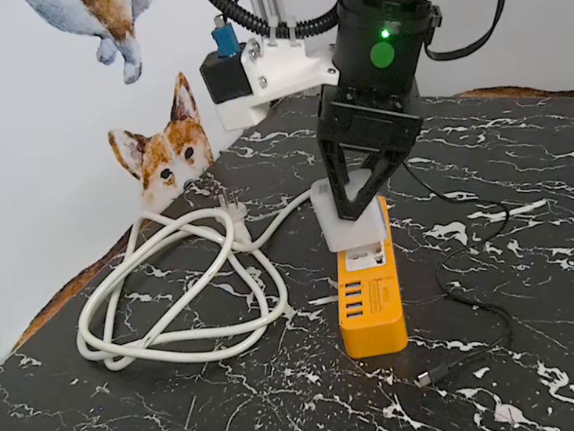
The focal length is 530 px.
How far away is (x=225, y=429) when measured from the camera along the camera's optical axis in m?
0.391

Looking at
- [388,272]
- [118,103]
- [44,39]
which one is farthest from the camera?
[118,103]

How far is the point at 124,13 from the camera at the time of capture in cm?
65.3

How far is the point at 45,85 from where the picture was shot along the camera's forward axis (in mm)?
585

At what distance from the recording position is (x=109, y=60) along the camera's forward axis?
0.641 m

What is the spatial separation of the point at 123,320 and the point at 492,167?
404 mm

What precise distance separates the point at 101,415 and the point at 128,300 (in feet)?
0.430

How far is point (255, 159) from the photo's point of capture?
71.0cm

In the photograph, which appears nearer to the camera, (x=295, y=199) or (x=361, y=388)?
(x=361, y=388)

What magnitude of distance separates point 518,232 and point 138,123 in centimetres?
46.4

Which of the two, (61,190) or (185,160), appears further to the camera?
(185,160)

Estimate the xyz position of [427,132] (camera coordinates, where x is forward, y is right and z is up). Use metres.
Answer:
(0.639, 0.176, 0.095)

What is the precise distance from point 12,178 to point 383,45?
417 mm

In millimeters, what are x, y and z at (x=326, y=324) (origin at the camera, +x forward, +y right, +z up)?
(442, 35, -87)

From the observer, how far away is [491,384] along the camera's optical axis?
1.148 ft

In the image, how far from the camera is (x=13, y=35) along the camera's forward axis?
558 millimetres

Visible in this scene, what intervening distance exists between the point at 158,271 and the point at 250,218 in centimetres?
11.2

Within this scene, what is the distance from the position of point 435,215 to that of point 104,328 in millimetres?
335

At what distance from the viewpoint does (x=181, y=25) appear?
720 millimetres

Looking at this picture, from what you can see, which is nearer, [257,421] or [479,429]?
[479,429]

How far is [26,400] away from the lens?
48.0cm

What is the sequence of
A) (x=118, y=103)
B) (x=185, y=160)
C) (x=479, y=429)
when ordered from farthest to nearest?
1. (x=185, y=160)
2. (x=118, y=103)
3. (x=479, y=429)

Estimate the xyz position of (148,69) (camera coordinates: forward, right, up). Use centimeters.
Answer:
(68.7, -16.7, 16.8)
